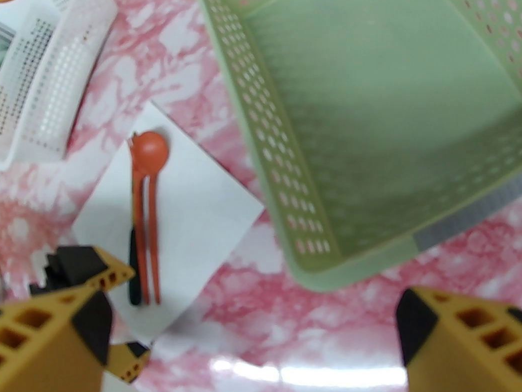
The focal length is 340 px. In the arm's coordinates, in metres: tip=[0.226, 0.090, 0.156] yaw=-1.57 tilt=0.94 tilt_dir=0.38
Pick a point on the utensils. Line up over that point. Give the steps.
Utensils: at (153, 209)
Where the gripper would land: (355, 288)
Gap right in the picture ~ -0.191 m
Gap up in the picture ~ 0.076 m
Picture right, in the arm's axes = (cos(yaw), sin(yaw)) = (cos(-1.57), sin(-1.57)) = (0.001, -1.000)
Picture up, in the arm's axes = (-sin(yaw), cos(yaw)) = (1.000, 0.001)
Move = gap right * picture right + gap up * picture up = -0.191 * (0.001, -1.000) + 0.076 * (1.000, 0.001) = (0.076, 0.191) m
New position = tip + move = (0.226, 0.090) + (0.076, 0.191) = (0.302, 0.281) m
Distance to move = sqrt(0.076**2 + 0.191**2) = 0.206 m
Lined up already (within 0.02 m)? 0.206 >= 0.02, so no
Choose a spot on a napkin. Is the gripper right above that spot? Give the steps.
Napkin: at (203, 209)
Where the gripper would land: (355, 288)
Gap right in the picture ~ -0.132 m
Gap up in the picture ~ 0.073 m
Picture right, in the arm's axes = (cos(yaw), sin(yaw)) = (cos(-1.57), sin(-1.57)) = (0.001, -1.000)
Picture up, in the arm's axes = (-sin(yaw), cos(yaw)) = (1.000, 0.001)
Move = gap right * picture right + gap up * picture up = -0.132 * (0.001, -1.000) + 0.073 * (1.000, 0.001) = (0.073, 0.132) m
New position = tip + move = (0.226, 0.090) + (0.073, 0.132) = (0.299, 0.222) m
Distance to move = sqrt(0.073**2 + 0.132**2) = 0.151 m
Lined up (within 0.02 m)? 0.151 >= 0.02, so no
